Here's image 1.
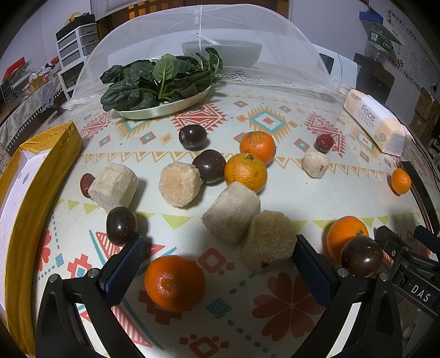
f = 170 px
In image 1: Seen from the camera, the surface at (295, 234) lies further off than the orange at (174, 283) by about 0.02 m.
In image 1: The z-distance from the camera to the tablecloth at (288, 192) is 0.14 m.
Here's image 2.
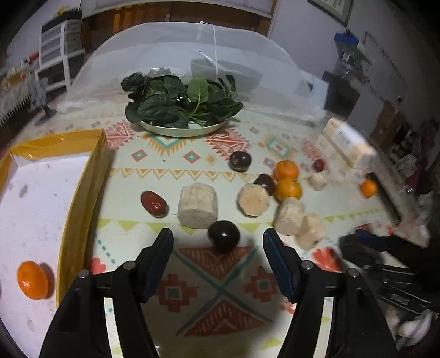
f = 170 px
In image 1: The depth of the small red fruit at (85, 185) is 0.12 m.
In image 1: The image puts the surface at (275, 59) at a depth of 0.26 m.
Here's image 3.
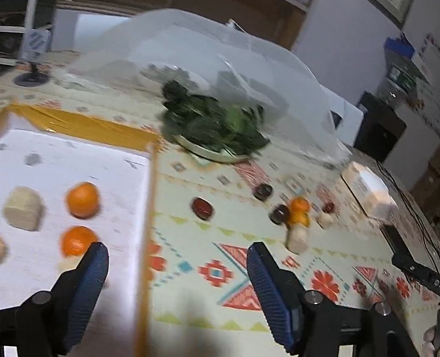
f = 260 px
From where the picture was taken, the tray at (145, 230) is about 0.24 m away.
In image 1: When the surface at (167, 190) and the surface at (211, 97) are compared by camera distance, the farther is the surface at (211, 97).
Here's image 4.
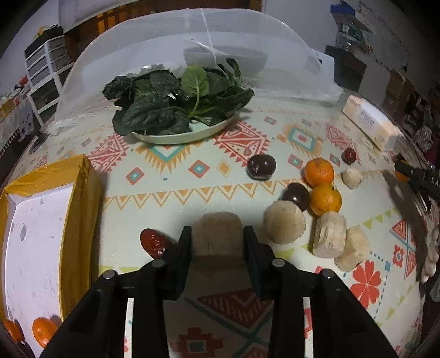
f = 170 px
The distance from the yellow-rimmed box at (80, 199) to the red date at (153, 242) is 0.08 m.
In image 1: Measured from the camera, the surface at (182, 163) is 0.12 m away.
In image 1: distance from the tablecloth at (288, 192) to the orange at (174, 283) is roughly 0.11 m
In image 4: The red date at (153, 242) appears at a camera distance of 0.11 m.
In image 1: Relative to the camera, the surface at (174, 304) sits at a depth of 0.07 m.
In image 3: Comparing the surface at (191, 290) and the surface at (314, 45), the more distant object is the surface at (314, 45).
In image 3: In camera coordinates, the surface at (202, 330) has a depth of 0.20 m.
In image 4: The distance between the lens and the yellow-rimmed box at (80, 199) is 0.11 m.
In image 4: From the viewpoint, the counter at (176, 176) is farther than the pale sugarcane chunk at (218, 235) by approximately 0.07 m.
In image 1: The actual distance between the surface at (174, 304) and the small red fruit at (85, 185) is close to 0.13 m.
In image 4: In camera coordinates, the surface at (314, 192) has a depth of 0.13 m.
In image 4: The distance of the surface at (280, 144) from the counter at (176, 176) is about 0.13 m.
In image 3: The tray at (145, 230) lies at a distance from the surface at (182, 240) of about 0.05 m.
